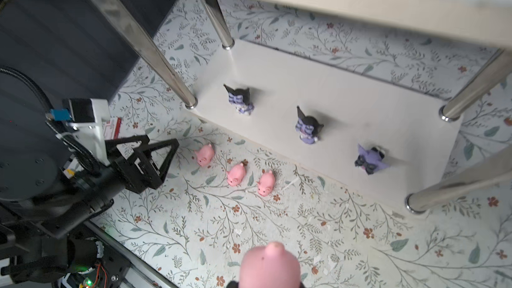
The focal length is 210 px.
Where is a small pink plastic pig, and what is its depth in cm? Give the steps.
Position in the image: (265, 183)
Edges: (259, 194), (273, 173)
Size in the image = √((273 − 259)² + (194 − 173)²) = 25 px
Actual size ≈ 4.8 cm
Distance = focal length × actual size ÷ size in the image = 210 × 4.8 ÷ 25 = 40.3 cm
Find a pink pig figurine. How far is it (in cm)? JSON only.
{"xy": [236, 174], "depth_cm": 44.3}
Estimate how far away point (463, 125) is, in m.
0.403
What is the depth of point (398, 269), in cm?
35.8
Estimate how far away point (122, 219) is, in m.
0.494
